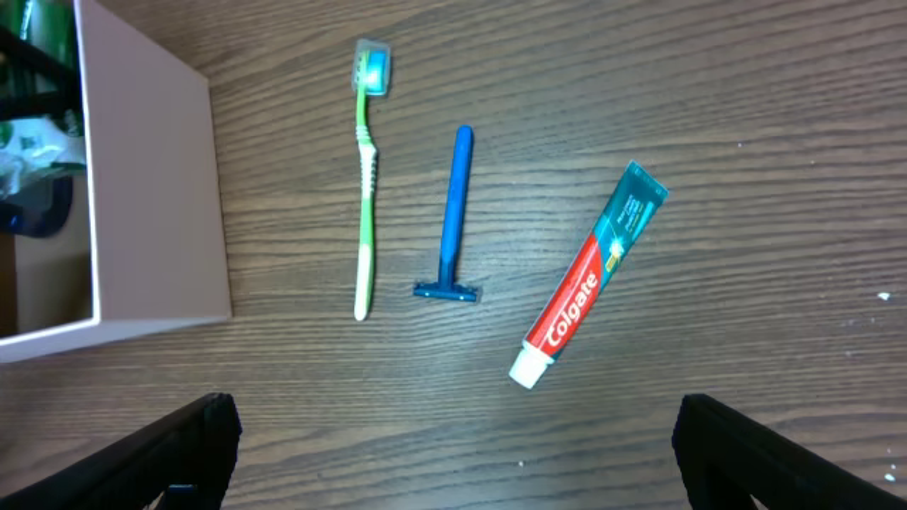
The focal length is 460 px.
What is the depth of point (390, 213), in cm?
31.2
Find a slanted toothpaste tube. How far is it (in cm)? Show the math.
Pixel: (588, 276)
Endpoints: (524, 386), (650, 175)
Size in the image = √((650 − 524)² + (386 − 175)²) = 246 px
Real size ≈ 14.5 cm
Distance = focal length × real size ÷ size in the image = 460 × 14.5 ÷ 246 = 27.1 cm
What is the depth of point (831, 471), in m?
0.062
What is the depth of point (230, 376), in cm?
31.9
